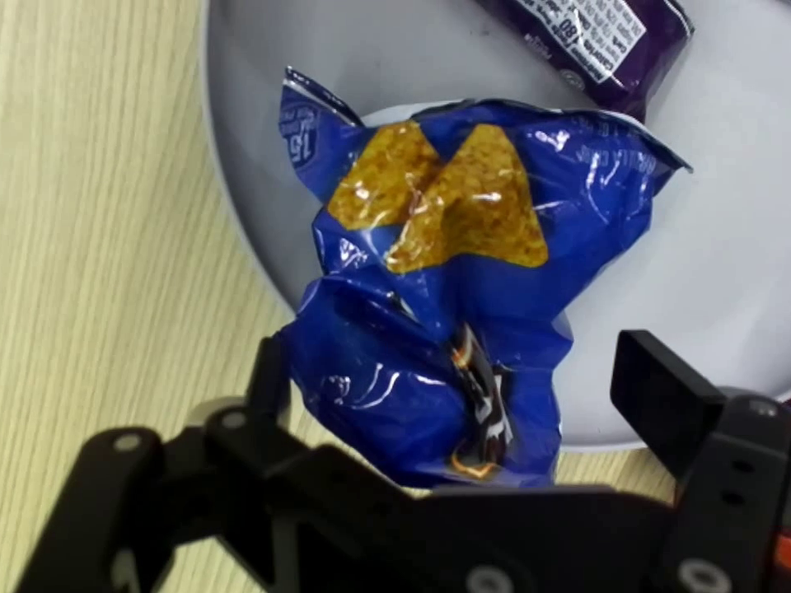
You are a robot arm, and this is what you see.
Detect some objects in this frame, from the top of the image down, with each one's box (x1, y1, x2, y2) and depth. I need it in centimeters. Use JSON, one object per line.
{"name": "purple snack wrapper", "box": [477, 0, 695, 121], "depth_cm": 17.2}
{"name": "blue chip bag", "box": [279, 68, 687, 488], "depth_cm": 15.1}

